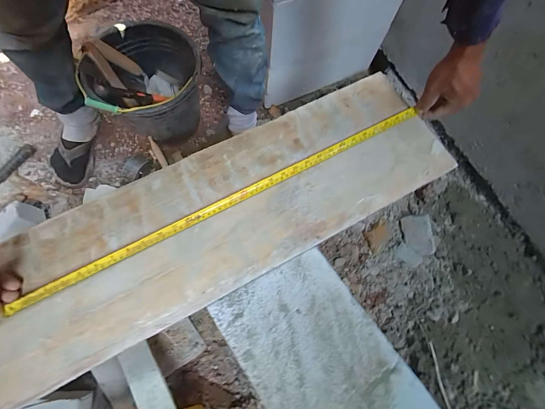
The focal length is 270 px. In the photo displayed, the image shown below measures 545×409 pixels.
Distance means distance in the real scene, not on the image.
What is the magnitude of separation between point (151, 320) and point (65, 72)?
2.055ft

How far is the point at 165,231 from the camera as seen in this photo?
43.5 cm

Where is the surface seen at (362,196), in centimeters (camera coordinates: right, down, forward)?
(15.8, -1.3, 46.4)

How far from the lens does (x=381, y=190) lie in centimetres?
46.6

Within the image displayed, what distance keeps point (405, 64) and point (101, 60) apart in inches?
36.32

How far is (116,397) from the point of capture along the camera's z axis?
0.644m

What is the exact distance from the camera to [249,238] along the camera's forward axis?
43.8 cm

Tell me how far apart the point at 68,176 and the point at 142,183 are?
0.511 metres

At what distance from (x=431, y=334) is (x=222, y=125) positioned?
86.3 centimetres

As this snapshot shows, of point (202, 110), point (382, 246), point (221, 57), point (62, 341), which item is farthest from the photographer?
point (202, 110)

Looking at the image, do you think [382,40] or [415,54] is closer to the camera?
[415,54]

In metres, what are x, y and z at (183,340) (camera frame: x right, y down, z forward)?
(-0.224, 0.341, 0.667)

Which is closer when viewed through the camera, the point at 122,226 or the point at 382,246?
the point at 122,226

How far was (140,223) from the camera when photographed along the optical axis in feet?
1.449

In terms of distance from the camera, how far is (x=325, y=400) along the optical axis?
0.370 m

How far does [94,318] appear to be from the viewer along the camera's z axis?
0.391 meters

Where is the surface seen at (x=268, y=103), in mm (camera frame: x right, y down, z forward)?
(-15, -376, 988)

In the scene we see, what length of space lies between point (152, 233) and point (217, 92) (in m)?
0.673

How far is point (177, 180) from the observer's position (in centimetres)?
46.9

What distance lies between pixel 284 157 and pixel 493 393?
31.48 inches

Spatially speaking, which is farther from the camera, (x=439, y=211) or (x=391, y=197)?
(x=439, y=211)

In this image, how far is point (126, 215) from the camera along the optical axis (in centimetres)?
44.6

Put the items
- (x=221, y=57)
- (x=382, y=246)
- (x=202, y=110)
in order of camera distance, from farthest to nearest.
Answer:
(x=202, y=110) → (x=382, y=246) → (x=221, y=57)
